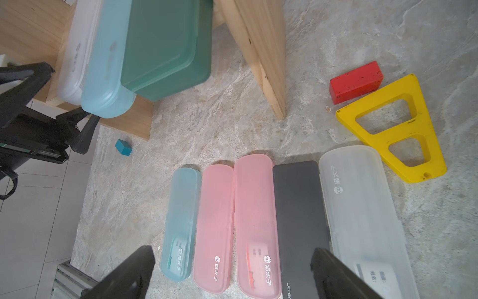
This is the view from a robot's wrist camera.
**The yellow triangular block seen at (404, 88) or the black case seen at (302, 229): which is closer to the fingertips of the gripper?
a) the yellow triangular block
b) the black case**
b

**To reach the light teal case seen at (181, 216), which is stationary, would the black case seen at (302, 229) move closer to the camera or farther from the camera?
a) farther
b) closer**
a

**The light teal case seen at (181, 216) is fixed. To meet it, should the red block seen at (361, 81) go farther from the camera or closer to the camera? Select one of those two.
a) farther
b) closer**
a

